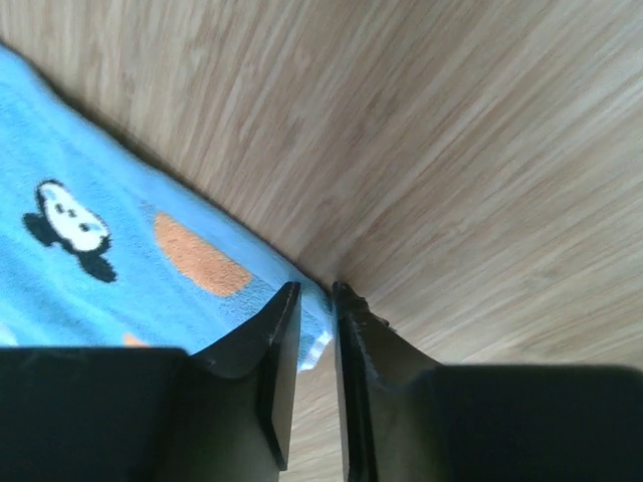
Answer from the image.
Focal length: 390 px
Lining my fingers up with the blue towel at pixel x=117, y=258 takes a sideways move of 3.4 in left.
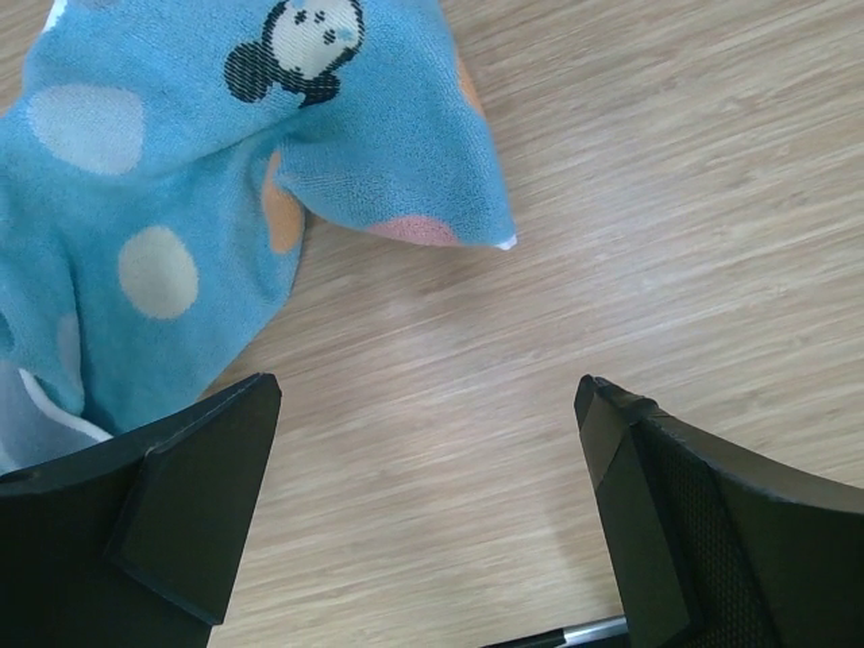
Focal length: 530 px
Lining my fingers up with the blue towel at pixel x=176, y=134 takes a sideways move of 4.3 in left.
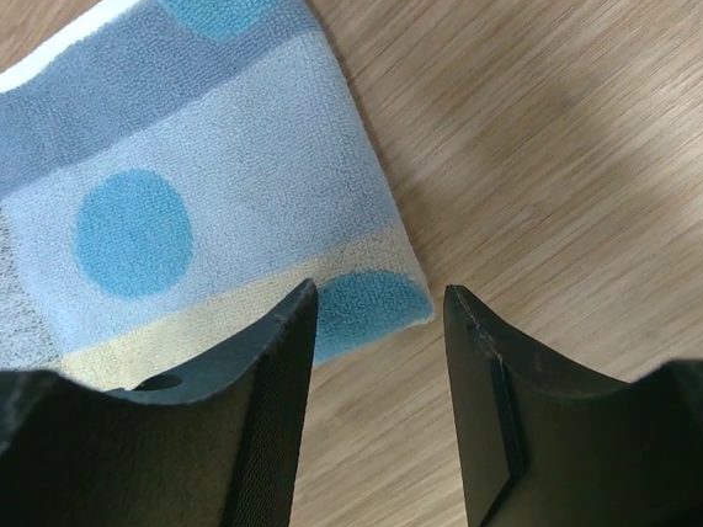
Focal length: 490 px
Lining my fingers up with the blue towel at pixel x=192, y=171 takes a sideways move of 2.5 in left.
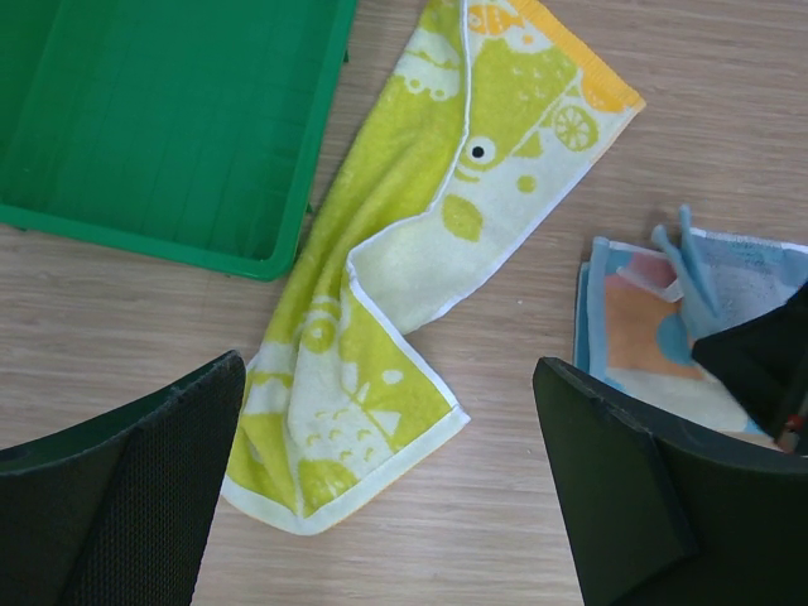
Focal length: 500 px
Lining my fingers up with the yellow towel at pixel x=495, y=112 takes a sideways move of 3.0 in right.
